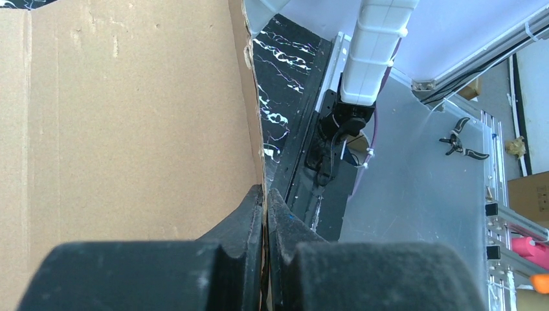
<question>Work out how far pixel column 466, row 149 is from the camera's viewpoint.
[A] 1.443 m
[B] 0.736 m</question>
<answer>[B] 0.736 m</answer>
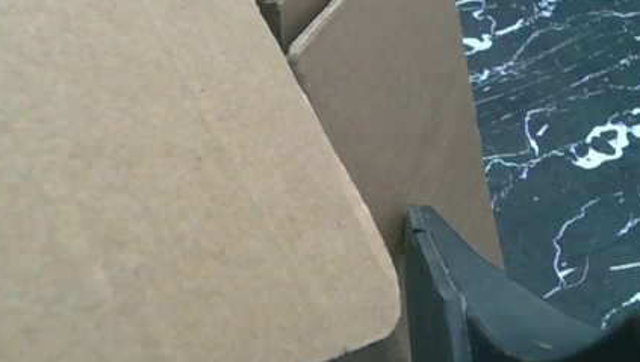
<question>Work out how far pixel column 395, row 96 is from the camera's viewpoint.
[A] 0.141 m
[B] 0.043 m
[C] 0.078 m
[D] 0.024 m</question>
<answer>[A] 0.141 m</answer>
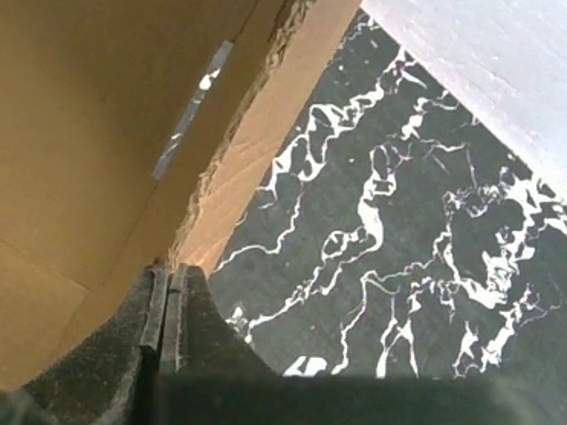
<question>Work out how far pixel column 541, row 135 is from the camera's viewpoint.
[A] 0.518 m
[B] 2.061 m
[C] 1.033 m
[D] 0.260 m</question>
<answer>[A] 0.518 m</answer>
